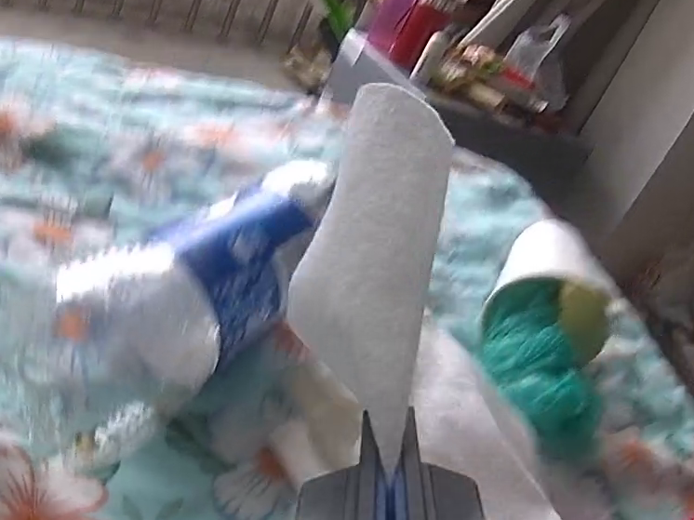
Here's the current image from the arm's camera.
- the white paper towel span across: 3.1 cm
- farther object (the white paper towel | the blue label): The blue label
